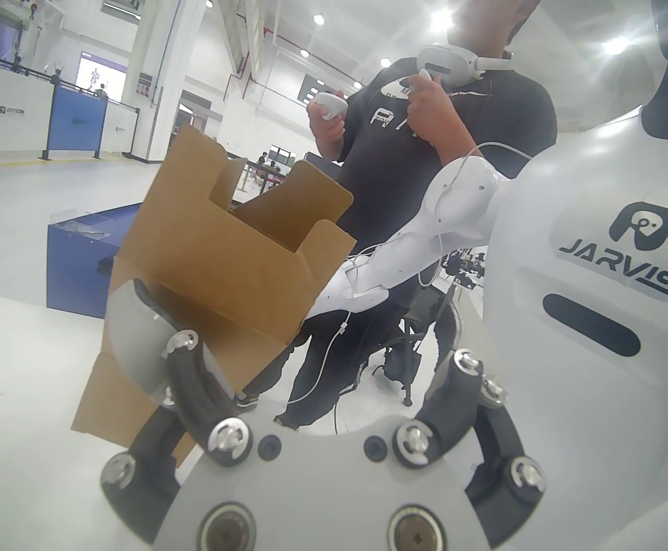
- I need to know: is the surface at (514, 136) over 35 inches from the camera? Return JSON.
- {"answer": false}
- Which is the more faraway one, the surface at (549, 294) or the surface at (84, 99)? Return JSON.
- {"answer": "surface at (84, 99)"}
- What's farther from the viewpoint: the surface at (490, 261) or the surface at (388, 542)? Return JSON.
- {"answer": "surface at (490, 261)"}
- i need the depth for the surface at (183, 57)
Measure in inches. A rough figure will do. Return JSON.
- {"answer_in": 181}
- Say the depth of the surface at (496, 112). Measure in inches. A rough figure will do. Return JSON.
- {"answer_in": 19}
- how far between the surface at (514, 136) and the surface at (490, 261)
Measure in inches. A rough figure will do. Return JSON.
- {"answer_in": 15}
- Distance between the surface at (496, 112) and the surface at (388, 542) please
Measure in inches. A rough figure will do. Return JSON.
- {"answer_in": 27}
